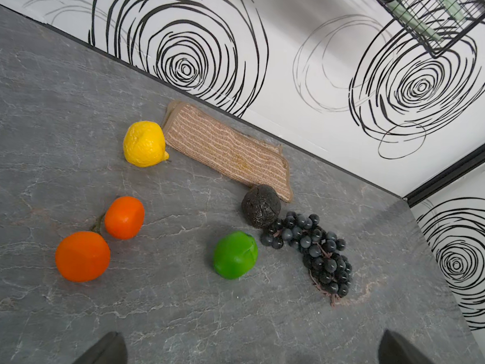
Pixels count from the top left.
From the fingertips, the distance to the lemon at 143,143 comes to 30 centimeters.
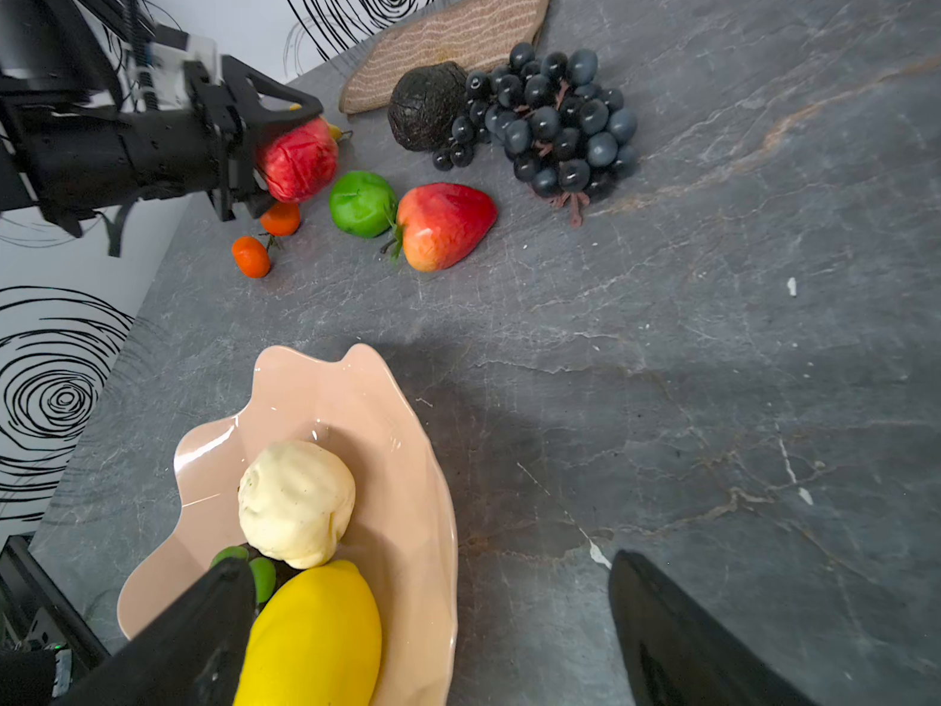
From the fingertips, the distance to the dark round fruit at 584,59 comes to 28 centimeters.
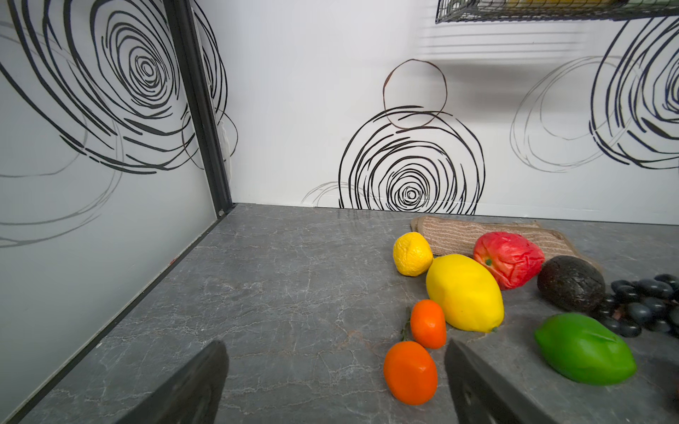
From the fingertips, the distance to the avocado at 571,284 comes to 31 centimeters.
